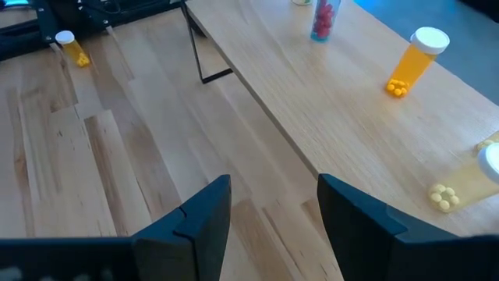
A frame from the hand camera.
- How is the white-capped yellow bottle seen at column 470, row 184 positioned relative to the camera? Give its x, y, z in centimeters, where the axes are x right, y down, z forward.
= (13.9, 2.8, 16.1)
